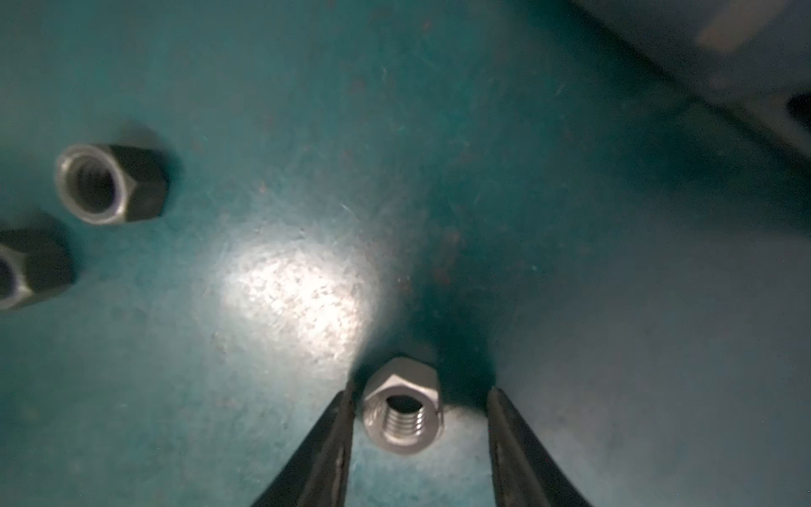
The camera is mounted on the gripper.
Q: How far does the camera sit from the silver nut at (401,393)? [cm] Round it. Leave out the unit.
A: 9
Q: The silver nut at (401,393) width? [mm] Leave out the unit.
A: 25
